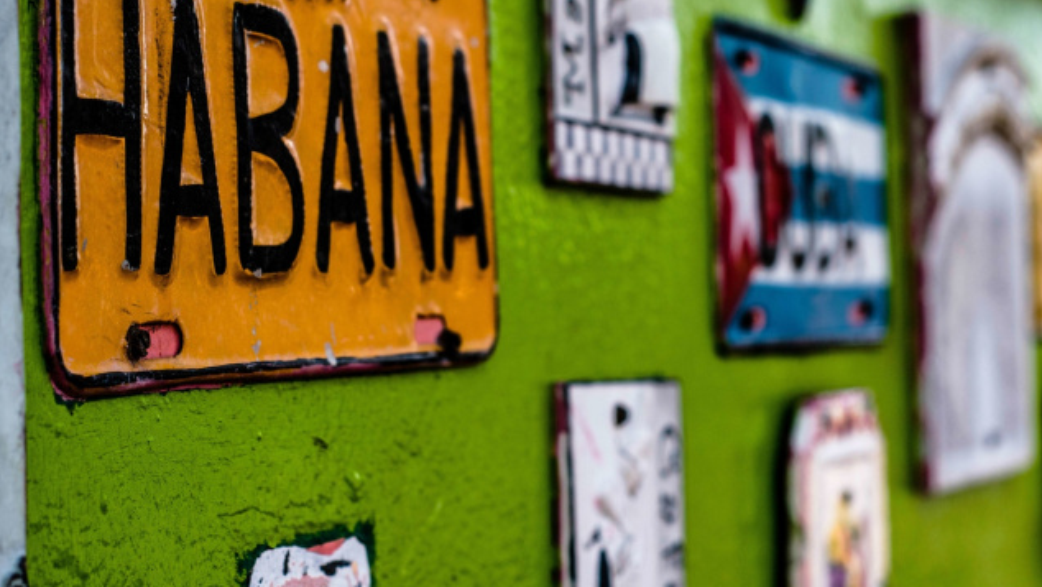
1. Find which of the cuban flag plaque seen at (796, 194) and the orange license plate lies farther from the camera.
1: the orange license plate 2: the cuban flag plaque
2
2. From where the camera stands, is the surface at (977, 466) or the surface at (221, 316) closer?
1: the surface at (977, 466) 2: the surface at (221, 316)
2
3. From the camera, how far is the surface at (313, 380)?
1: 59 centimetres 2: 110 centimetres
1
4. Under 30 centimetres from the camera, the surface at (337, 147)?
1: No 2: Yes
1
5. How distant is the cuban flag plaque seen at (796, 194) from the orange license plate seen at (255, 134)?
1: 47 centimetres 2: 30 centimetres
2
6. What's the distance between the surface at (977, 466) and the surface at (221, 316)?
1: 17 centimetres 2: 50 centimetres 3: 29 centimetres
2
